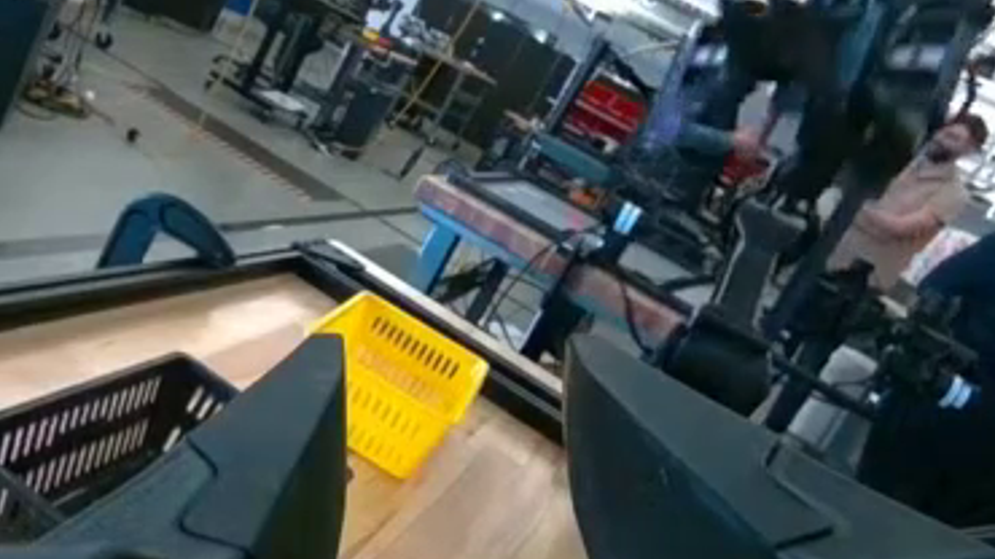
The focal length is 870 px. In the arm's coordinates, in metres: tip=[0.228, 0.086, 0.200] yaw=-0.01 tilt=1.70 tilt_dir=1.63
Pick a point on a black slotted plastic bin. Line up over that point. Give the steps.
Black slotted plastic bin: at (60, 447)
Spot straight below the gripper: below the image
Offset right in the image ≈ -0.080 m
Offset up in the image ≈ 0.244 m
Image right, in the arm's axes = (cos(yaw), sin(yaw)) = (cos(-0.01), sin(-0.01)) = (1.000, -0.010)
Image up, in the arm's axes = (-sin(yaw), cos(yaw)) = (0.010, 1.000)
Move = offset right * image right + offset up * image up = -0.080 * (1.000, -0.010) + 0.244 * (0.010, 1.000) = (-0.078, 0.245) m
New position = tip + move = (0.228, 0.086) + (-0.078, 0.245) = (0.150, 0.331) m
Distance to move = sqrt((-0.078)^2 + 0.245^2) = 0.257 m
Already lined up (within 0.02 m)? 0.257 >= 0.02, so no
